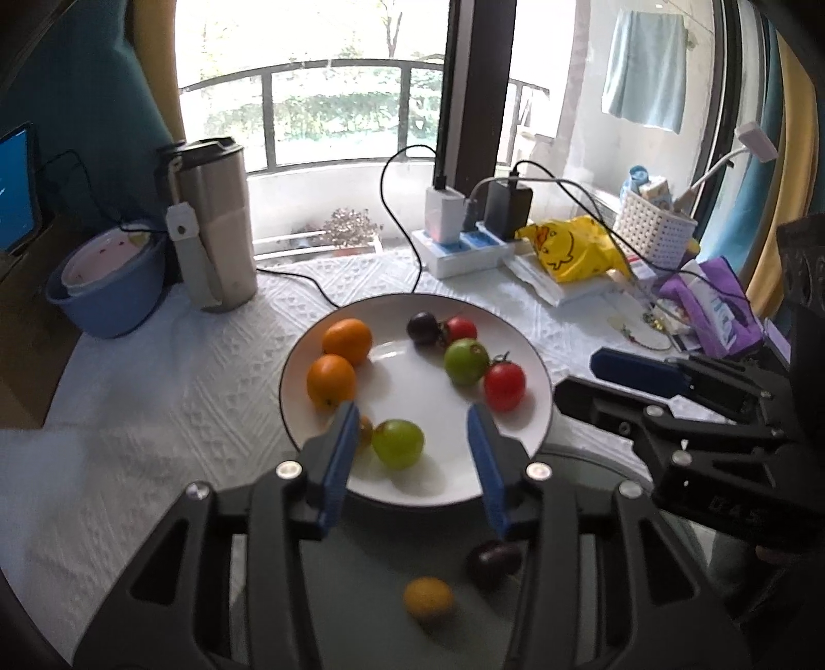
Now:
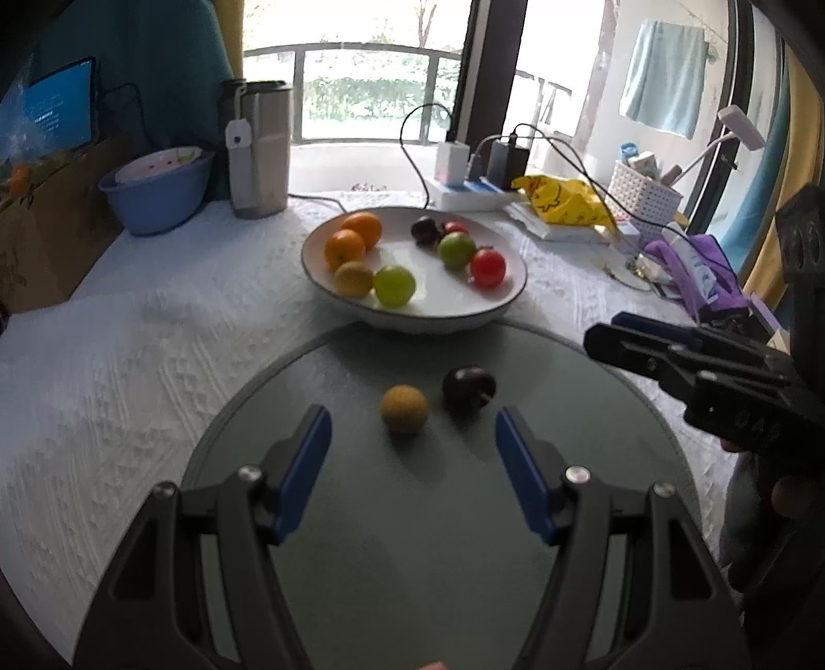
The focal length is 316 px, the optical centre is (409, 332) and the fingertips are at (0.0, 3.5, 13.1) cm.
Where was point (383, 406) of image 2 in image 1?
[407, 604]
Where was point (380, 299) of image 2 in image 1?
[383, 461]
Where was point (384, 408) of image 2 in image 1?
[409, 607]
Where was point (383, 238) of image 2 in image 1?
[375, 346]
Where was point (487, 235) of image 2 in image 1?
[498, 327]
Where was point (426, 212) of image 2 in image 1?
[422, 301]
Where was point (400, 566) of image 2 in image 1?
out of view
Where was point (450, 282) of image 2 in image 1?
[461, 404]
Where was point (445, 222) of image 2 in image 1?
[448, 318]
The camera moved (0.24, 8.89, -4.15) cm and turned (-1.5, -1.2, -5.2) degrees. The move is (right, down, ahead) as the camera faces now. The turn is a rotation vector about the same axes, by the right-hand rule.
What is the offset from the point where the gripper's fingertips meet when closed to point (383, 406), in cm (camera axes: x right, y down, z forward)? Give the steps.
Match in image 1: (407, 604)
Lens distortion: too large to triangulate
Estimated depth ~ 15.2 cm
Right of the camera = (x - centre x) * depth / focal length = (383 - 409) * 15.2 / 316 = -1.3 cm
Down from the camera = (y - centre y) * depth / focal length = (406 - 332) * 15.2 / 316 = 3.6 cm
Offset = (right, down, depth) - fingertips = (-1.3, 3.6, 15.2) - (0.0, 3.5, 13.1) = (-1.3, 0.1, 2.1) cm
Would the fingertips close on that exact spot? no
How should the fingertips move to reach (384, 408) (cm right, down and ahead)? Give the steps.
Match in image 1: (409, 607)
Lens distortion: too large to triangulate
Estimated depth ~ 15.1 cm
Right of the camera = (x - centre x) * depth / focal length = (384 - 409) * 15.1 / 316 = -1.2 cm
Down from the camera = (y - centre y) * depth / focal length = (408 - 332) * 15.1 / 316 = 3.6 cm
Offset = (right, down, depth) - fingertips = (-1.2, 3.6, 15.1) - (0.0, 3.5, 13.1) = (-1.2, 0.1, 2.0) cm
Would the fingertips close on that exact spot? no
